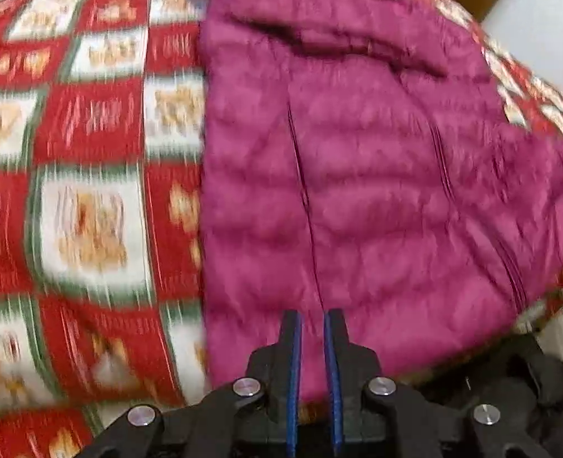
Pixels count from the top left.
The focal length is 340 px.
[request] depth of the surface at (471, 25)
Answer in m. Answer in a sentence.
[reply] From the viewpoint of this photo, the surface at (471, 25) is 0.647 m away.
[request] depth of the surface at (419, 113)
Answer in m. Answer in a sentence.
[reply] From the viewpoint of this photo, the surface at (419, 113) is 0.301 m away.
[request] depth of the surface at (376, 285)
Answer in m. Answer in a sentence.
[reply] From the viewpoint of this photo, the surface at (376, 285) is 0.222 m away.
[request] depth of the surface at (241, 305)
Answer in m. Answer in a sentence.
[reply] From the viewpoint of this photo, the surface at (241, 305) is 0.194 m away.
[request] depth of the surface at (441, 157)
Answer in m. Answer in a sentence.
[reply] From the viewpoint of this photo, the surface at (441, 157) is 0.289 m away.
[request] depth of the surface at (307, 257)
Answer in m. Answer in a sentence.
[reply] From the viewpoint of this photo, the surface at (307, 257) is 0.220 m away.
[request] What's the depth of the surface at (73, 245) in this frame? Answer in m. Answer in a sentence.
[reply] The surface at (73, 245) appears at a camera distance of 0.178 m.
